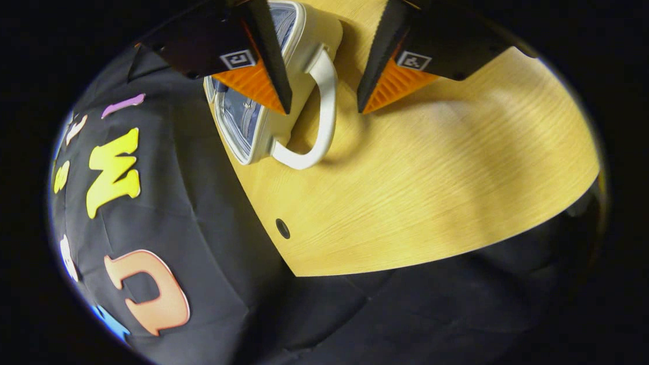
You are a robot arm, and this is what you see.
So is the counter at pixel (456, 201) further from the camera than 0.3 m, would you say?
No
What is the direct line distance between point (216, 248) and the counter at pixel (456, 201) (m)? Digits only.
0.524
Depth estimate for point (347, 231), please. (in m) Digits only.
0.224
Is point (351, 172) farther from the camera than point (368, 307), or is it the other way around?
point (368, 307)
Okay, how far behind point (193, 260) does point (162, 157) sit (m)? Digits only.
0.071
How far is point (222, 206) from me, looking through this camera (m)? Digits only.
0.475
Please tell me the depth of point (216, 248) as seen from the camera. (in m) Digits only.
0.406
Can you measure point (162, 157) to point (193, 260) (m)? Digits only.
0.387
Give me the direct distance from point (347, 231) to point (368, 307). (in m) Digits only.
0.434
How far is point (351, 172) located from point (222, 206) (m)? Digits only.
0.443
